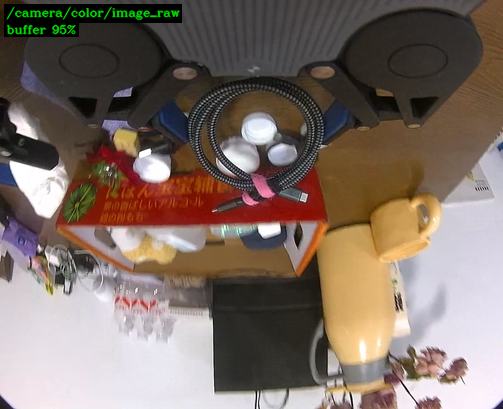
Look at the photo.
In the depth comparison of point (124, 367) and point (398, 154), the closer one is point (398, 154).
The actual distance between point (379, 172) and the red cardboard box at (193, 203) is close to 22.3 cm.
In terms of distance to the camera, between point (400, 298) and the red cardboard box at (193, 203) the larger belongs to point (400, 298).
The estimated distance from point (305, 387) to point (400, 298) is 28.5 cm.
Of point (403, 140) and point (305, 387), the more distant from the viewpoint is point (305, 387).
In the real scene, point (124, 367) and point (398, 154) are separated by 81.6 cm, point to point.
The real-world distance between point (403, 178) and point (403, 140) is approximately 8.3 cm.
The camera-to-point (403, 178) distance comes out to 27.5 cm.
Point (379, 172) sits 26.3 cm from the camera.
